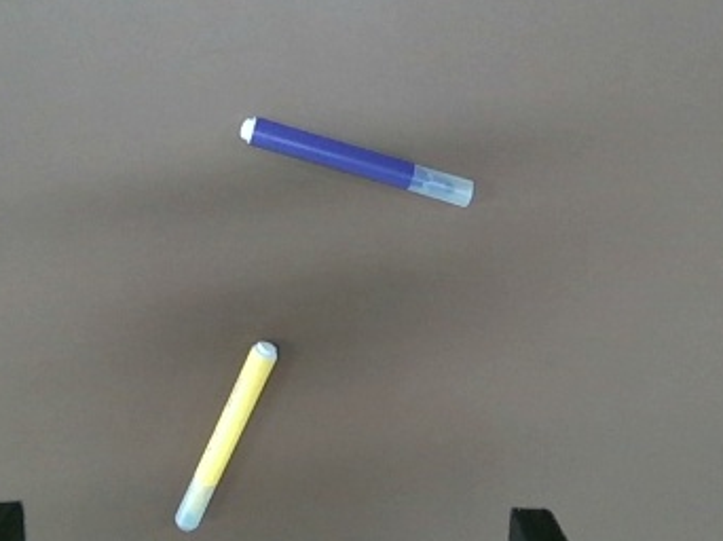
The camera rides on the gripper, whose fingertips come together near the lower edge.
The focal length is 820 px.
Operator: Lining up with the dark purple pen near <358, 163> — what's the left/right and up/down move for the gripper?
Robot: 3.0 cm to the right and 6.5 cm up
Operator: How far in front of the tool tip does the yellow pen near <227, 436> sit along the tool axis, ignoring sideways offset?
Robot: 32.1 cm
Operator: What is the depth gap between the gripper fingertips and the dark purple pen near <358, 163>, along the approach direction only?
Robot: 29.8 cm
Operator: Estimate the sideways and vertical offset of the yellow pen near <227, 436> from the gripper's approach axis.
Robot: 4.7 cm to the left and 9.9 cm down
